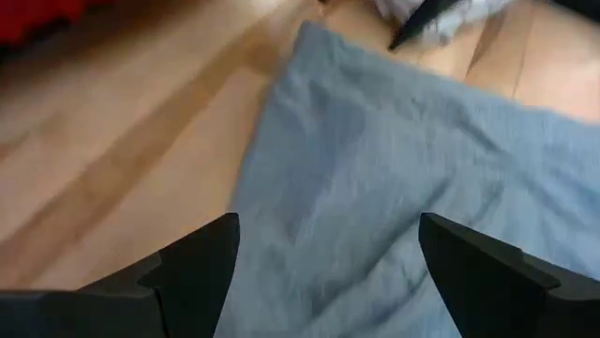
Of the spot at pixel (343, 284) and the spot at pixel (442, 47), which is a longer way from the camera?
Answer:
I think the spot at pixel (442, 47).
From where this photo was taken, how far away is the spot at pixel (100, 264)? (Unit: centimetres)
Answer:
15.5 cm.
the depth at the spot at pixel (577, 101)? (Unit: centimetres)
Answer:
Depth: 29.1 cm.
is the spot at pixel (509, 257) more distant from the lens than the spot at pixel (464, 149)
Return a boolean.
Answer:
False
How far off is the spot at pixel (277, 130) from whoever took this picture? (Unit: centimetres)
Answer:
Around 21.4 cm.
What's the 3D distance the spot at pixel (442, 47) to the spot at pixel (343, 284)? (Unit: centimetres)
Answer:
Best guess: 25.0 cm.
